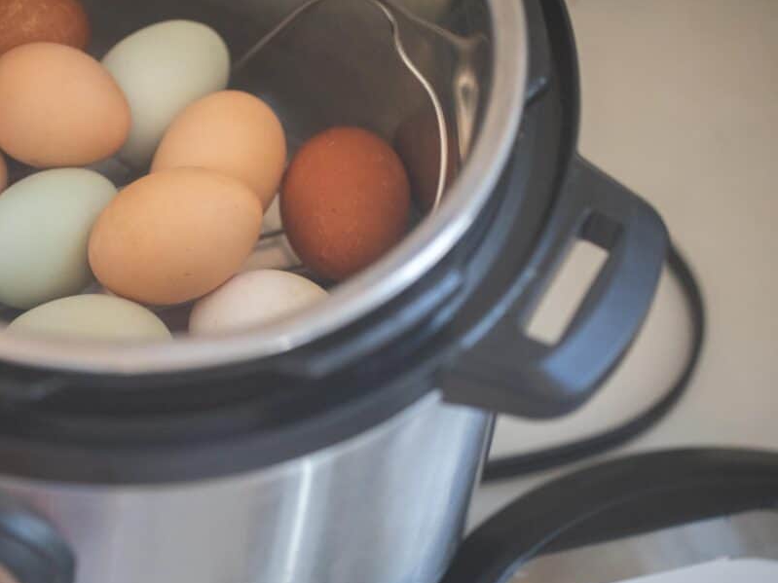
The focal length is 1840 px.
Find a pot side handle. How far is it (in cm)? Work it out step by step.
Pixel: (593, 325)
Opposite edges: (497, 411), (643, 200)
Size in the image = √((643 − 497)² + (411 − 200)²) = 257 px
Physical size ≈ 7.4 cm
Distance = focal length × physical size / size in the image = 1840 × 7.4 / 257 = 53.0 cm
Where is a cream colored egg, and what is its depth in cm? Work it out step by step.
Pixel: (93, 320)
Opposite edges: (18, 318), (166, 328)
Size in the image = √((166 − 18)² + (328 − 318)²) = 148 px
Physical size ≈ 4.9 cm
Distance = focal length × physical size / size in the image = 1840 × 4.9 / 148 = 60.9 cm
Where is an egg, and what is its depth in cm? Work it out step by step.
Pixel: (174, 236)
Opposite edges: (93, 266), (261, 204)
Size in the image = √((261 − 93)² + (266 − 204)²) = 179 px
Physical size ≈ 6.0 cm
Distance = focal length × physical size / size in the image = 1840 × 6.0 / 179 = 61.7 cm
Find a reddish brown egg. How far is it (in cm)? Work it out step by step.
Pixel: (345, 201)
Opposite edges: (332, 279), (356, 127)
Size in the image = √((356 − 332)² + (279 − 127)²) = 154 px
Physical size ≈ 5.5 cm
Distance = focal length × physical size / size in the image = 1840 × 5.5 / 154 = 65.7 cm
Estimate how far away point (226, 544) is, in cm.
53.4
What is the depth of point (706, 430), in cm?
77.8
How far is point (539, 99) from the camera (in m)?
0.575
